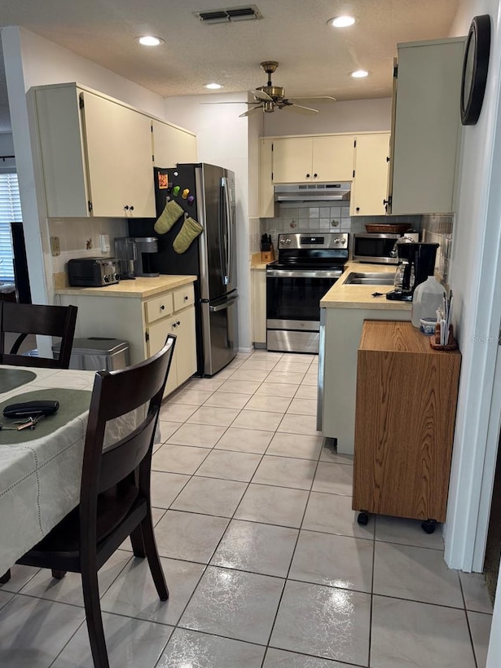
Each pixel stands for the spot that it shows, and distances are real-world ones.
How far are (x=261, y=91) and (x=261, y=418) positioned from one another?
2.36 m

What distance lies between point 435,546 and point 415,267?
1449 millimetres

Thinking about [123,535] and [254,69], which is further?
[254,69]

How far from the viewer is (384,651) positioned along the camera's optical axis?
1.53 m

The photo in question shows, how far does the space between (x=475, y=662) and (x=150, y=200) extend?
353 centimetres

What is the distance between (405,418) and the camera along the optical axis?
2.03m

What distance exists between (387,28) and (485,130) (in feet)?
5.86

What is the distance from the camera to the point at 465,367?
181cm

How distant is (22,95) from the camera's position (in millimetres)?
2981

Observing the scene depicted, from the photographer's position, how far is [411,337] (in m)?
2.26

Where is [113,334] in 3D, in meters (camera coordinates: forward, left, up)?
(3.32, 0.94, 0.00)

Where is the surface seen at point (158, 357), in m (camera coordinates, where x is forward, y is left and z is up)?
(1.39, 0.26, -0.07)

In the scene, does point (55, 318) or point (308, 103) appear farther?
point (308, 103)

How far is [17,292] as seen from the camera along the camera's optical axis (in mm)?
4533

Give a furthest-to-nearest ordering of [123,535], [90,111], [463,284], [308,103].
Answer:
[308,103], [90,111], [463,284], [123,535]

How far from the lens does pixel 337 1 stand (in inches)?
103

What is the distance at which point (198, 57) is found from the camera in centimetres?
348

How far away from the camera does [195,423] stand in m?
3.27

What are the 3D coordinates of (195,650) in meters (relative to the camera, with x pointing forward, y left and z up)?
(1.54, 0.17, -1.01)

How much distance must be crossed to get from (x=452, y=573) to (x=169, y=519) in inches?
47.7

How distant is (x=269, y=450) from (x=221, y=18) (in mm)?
2520

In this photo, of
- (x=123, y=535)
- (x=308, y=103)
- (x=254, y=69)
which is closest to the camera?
(x=123, y=535)

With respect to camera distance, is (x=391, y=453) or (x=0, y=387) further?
(x=391, y=453)
